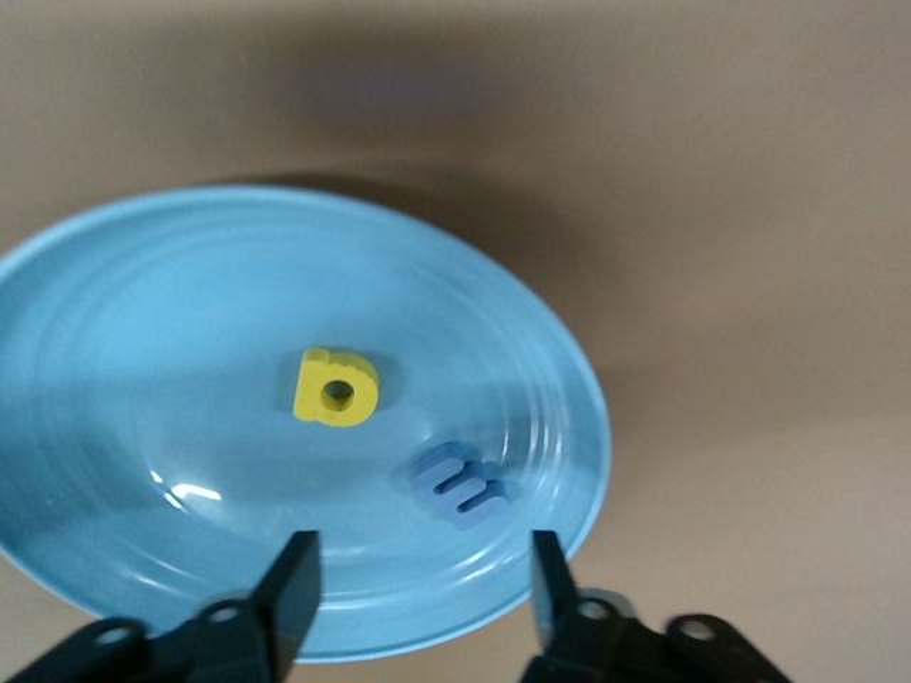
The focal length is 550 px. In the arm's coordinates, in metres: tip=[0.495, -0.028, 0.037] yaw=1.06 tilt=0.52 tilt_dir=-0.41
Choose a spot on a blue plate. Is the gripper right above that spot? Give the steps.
Blue plate: pixel (162, 313)
Where the gripper would land: (423, 465)
Gap right in the image ≈ -0.072 m
Gap up in the image ≈ 0.064 m
Image right, in the arm's axes = (cos(yaw), sin(yaw)) = (cos(1.06), sin(1.06)) = (0.489, 0.872)
Image up, in the arm's axes = (-sin(yaw), cos(yaw)) = (-0.872, 0.489)
Move = gap right × image right + gap up × image up = -0.072 × (0.489, 0.872) + 0.064 × (-0.872, 0.489) = (-0.091, -0.031) m
New position = tip + move = (0.495, -0.028) + (-0.091, -0.031) = (0.404, -0.059) m
Distance to move = √((-0.091)² + (-0.031)²) = 0.096 m
Lined up (within 0.02 m)? 0.096 ≥ 0.02, so no
